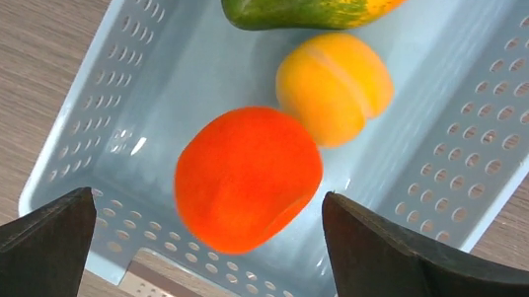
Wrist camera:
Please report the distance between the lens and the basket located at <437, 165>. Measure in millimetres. 233 millimetres
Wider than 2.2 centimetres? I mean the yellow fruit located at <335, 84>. yes
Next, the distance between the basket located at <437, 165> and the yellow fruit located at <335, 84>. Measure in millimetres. 88 millimetres
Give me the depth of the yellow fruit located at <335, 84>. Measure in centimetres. 20.5 centimetres
